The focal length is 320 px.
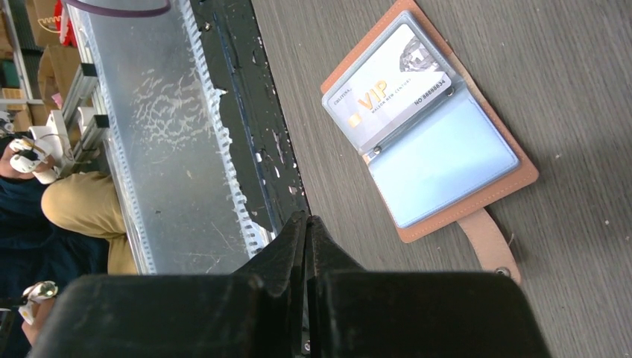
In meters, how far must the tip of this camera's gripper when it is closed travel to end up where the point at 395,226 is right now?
0.127

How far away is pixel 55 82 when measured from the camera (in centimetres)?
234.8

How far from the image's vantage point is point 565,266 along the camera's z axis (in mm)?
199

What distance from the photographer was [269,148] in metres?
0.363

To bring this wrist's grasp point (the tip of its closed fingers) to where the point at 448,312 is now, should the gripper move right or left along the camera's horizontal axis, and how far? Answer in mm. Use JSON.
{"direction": "right", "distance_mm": 17}

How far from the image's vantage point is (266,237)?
0.390 metres

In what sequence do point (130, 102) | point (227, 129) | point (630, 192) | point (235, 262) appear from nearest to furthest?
point (630, 192)
point (227, 129)
point (235, 262)
point (130, 102)

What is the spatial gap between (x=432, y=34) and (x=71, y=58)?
2.911 m

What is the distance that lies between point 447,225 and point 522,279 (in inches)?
2.31

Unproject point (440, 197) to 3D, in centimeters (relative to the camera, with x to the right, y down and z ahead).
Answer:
(8.9, 1.0, 22.5)

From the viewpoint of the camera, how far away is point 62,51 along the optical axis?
2.307 metres

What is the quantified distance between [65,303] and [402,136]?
23.9 cm

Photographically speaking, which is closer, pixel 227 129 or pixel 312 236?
pixel 312 236

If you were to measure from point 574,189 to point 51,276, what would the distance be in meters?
1.170

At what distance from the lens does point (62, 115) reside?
0.835m

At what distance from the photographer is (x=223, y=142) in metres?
0.418

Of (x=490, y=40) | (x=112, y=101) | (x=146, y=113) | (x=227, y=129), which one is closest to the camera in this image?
(x=490, y=40)

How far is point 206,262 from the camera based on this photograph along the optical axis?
0.498m

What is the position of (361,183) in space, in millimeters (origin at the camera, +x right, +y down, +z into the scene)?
(45, 1, 290)

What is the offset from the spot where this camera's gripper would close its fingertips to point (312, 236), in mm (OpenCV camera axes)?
(3, 1, -36)

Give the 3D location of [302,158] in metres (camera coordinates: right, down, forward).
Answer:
(-0.009, -0.025, 0.333)

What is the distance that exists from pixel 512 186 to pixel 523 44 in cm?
8.7

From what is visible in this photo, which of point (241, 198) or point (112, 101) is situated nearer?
point (241, 198)

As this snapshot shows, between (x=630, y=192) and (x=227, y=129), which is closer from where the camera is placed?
(x=630, y=192)

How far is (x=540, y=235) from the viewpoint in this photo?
205 mm

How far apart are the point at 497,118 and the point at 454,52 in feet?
0.184

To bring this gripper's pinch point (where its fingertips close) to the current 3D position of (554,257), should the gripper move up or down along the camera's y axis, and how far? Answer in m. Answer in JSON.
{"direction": "down", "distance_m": 0.029}
